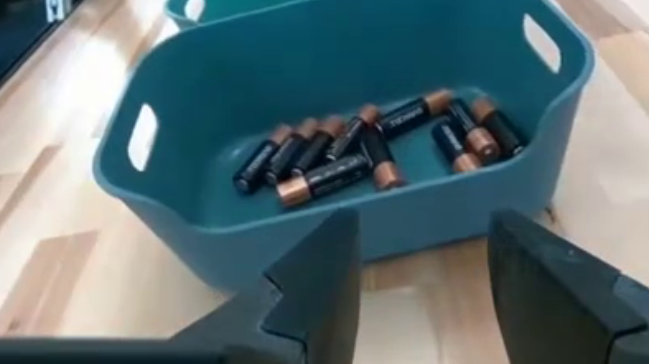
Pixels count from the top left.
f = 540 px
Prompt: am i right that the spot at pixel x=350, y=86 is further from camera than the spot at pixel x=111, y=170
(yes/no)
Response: yes

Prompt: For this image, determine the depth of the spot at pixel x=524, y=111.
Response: 275 mm

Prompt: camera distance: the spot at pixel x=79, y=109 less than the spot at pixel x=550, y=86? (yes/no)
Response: no

